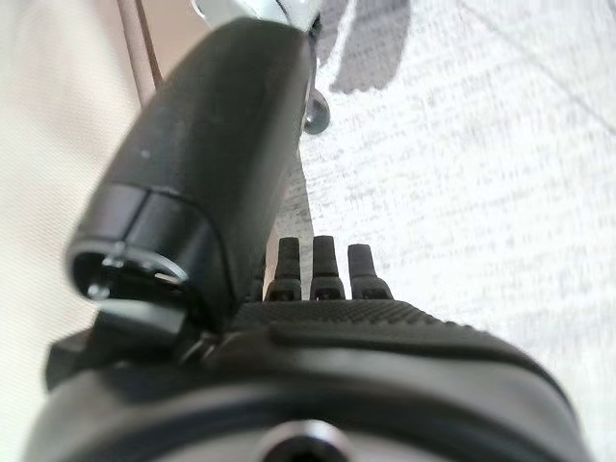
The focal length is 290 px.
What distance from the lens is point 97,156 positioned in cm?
25.2

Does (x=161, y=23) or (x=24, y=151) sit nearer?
(x=24, y=151)

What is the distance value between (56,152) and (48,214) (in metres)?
0.050

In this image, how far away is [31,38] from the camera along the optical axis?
0.225 metres

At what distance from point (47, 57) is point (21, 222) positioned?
135 mm

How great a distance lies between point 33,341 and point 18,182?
0.123 metres

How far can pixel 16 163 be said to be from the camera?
221 millimetres

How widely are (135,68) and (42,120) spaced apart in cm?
10.1

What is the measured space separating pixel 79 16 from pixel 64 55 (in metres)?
0.038

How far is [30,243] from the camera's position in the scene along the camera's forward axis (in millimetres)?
224

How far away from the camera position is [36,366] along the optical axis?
0.225 metres

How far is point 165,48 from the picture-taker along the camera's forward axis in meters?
0.319

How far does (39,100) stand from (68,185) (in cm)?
6.9

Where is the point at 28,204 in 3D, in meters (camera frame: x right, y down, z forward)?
(-0.198, -0.019, 0.224)

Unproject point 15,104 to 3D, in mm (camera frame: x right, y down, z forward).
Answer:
(-207, -96, 221)

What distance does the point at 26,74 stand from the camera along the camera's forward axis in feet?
0.735

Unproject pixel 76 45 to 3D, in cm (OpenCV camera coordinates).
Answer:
(-17.5, -15.5, 24.3)

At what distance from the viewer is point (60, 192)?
234 millimetres

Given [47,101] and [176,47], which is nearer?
[47,101]

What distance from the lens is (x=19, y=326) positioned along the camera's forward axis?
220 millimetres
